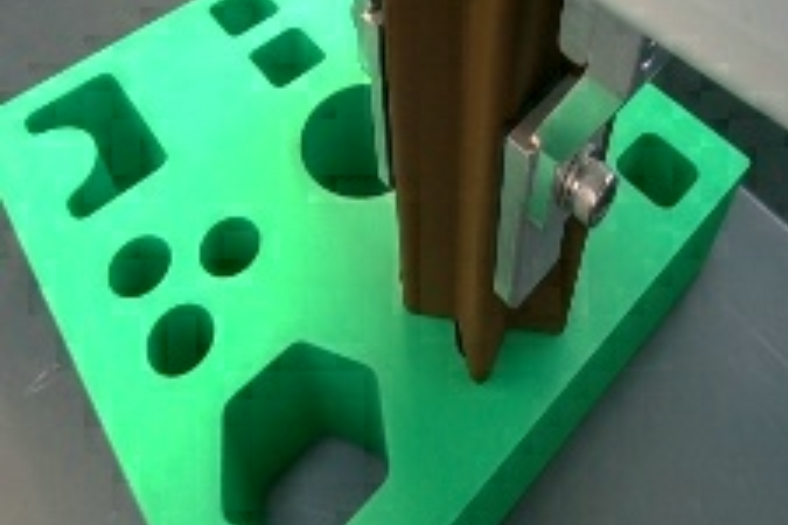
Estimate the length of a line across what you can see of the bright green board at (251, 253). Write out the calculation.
Physical span ≈ 23.8 cm
Edge pixels: (42, 86), (529, 476)
Span in pixels = √((529 − 42)² + (476 − 86)²) = 624 px
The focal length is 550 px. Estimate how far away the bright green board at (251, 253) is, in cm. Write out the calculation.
Distance from the camera = focal length × physical span / span in pixels = 550 × 23.8 / 624 = 21.0 cm
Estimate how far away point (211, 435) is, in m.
0.16
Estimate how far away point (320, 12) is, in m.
0.26
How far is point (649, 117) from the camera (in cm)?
22.9
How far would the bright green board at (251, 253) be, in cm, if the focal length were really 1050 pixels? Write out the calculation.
Distance from the camera = focal length × physical span / span in pixels = 1050 × 23.8 / 624 = 40.0 cm
